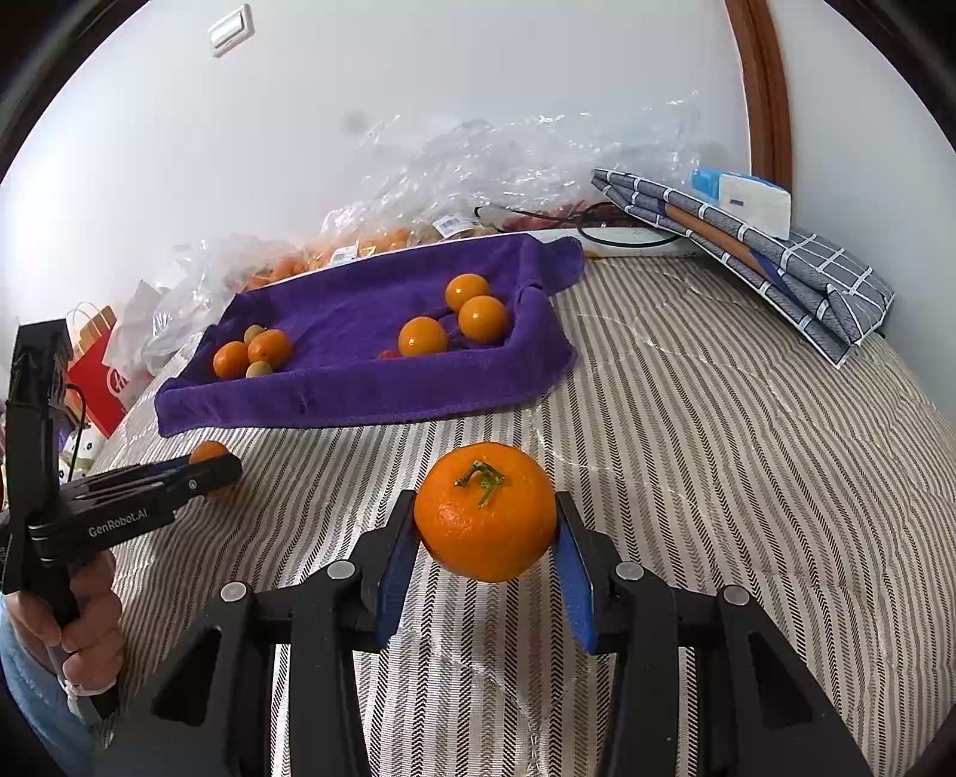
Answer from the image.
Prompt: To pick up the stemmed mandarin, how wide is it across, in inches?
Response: 1.6 inches

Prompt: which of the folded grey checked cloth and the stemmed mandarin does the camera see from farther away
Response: The folded grey checked cloth

